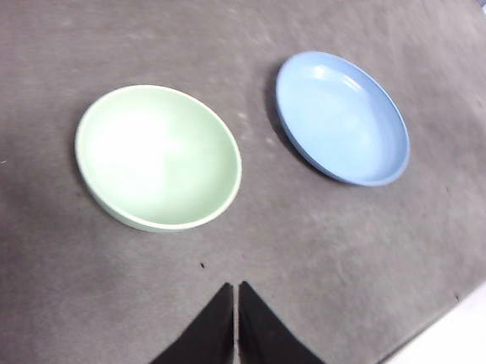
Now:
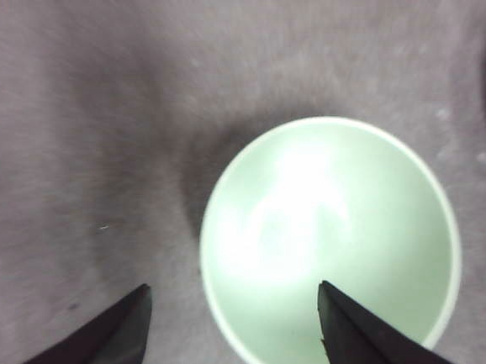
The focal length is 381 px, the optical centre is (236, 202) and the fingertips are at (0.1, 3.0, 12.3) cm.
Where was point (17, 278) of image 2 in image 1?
out of view
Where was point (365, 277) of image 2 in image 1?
[194, 189]
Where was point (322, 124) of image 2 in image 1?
[161, 91]
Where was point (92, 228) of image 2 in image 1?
out of view
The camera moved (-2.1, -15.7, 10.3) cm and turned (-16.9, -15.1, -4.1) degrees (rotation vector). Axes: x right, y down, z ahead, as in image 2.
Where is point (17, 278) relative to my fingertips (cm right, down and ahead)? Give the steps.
Match in image 1: out of view, so can't triangulate
Depth by eye ~ 21.9 cm
Right of the camera = (x - centre x) * depth / focal length = (17 - 236) * 21.9 / 381 = -12.6 cm
Down from the camera = (y - centre y) * depth / focal length = (278 - 202) * 21.9 / 381 = 4.4 cm
From the fingertips = (right, down, depth) - fingertips = (-12.6, 4.4, 21.9) - (0.1, 3.0, 12.3) = (-12.7, 1.4, 9.6) cm
If I closed now, would that point be between the fingertips? no
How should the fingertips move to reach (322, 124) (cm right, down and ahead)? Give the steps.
Match in image 1: (161, 91)
Lens distortion: small
Without the rotation = (161, 91) rotated by (16.9, 15.1, 4.1) degrees = (273, -46)
Parallax in y = -46 - 124 = -170 px
Pixels from centre = -46 - 202 = -248 px
Depth = (focal length * move down - pixels from centre * move ahead) / parallax = (381 * (-15.7) - (-248) * 10.3) / (-170) = (-5981.7 - (-2554.4)) / (-170) = -3427.3 / (-170) = 20.2 cm
Right of the camera = (x - centre x) * depth / focal length = (322 - 236) * 20.2 / 381 = 4.6 cm
Down from the camera = (y - centre y) * depth / focal length = (124 - 202) * 20.2 / 381 = -4.1 cm
From the fingertips = (right, down, depth) - fingertips = (4.6, -4.1, 20.2) - (0.1, 3.0, 12.3) = (4.5, -7.1, 7.9) cm
If I closed now, would that point be between the fingertips? no
